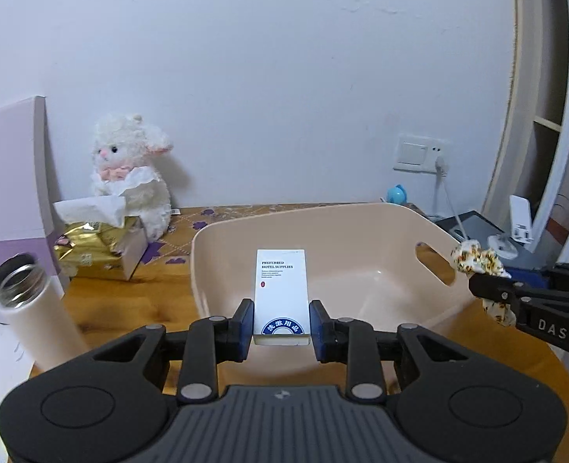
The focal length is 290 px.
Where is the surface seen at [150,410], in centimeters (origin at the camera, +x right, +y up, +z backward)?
(-2.9, -3.8, -4.9)

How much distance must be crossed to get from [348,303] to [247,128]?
38.3 centimetres

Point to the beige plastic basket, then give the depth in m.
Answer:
(359,254), 0.419 m

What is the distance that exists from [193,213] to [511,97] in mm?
933

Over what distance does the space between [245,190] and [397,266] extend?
1.168 feet

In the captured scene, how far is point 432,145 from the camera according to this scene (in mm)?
642

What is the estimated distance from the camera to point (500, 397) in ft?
0.15

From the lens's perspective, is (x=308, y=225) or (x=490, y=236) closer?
(x=308, y=225)

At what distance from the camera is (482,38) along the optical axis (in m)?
0.50

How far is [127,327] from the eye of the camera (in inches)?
12.61

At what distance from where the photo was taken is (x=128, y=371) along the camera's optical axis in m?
0.06

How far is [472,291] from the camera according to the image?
17.9 centimetres

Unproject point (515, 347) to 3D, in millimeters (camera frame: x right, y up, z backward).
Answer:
(342, -169, -303)

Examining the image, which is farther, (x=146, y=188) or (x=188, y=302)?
(x=146, y=188)

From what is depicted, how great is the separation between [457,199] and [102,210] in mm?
867

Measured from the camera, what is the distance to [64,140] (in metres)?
0.47

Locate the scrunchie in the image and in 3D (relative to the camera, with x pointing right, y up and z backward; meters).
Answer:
(477, 259), at (0.148, -0.021, -0.188)

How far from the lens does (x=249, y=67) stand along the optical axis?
48.9 centimetres

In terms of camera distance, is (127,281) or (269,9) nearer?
(127,281)
